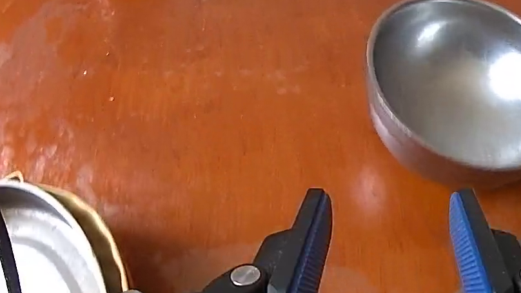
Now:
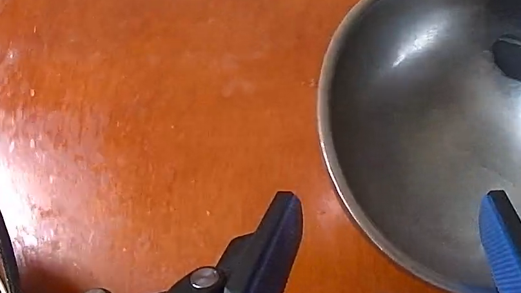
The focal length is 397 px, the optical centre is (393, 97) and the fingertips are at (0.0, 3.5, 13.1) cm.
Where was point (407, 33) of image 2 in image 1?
[410, 37]
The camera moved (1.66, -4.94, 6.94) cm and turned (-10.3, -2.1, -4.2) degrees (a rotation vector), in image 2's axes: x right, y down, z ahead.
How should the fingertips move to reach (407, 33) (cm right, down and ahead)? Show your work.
Same point in image 1: (410, 37)
Lens distortion: small
With the camera's turn undone = (410, 37) rotated by (10.3, 2.1, 4.2) degrees = (433, -37)
Disparity in y = -37 − 33 = -70 px
Pixels from centre = -37 − 97 = -134 px
Depth = (focal length × move down − pixels from centre × move ahead) ÷ disparity = (397 × (-4.94) − (-134) × 6.94) ÷ (-70) = (-1961.18 − (-929.96)) ÷ (-70) = -1031.22 ÷ (-70) = 14.7 cm
Right of the camera = (x − centre x) × depth ÷ focal length = (407 − 393) × 14.7 ÷ 397 = 0.5 cm
Down from the camera = (y − centre y) × depth ÷ focal length = (33 − 97) × 14.7 ÷ 397 = -2.4 cm
From the fingertips = (right, down, depth) − fingertips = (0.5, -2.4, 14.7) − (0.0, 3.5, 13.1) = (0.5, -5.9, 1.6) cm
Is that point where the fingertips would close? no
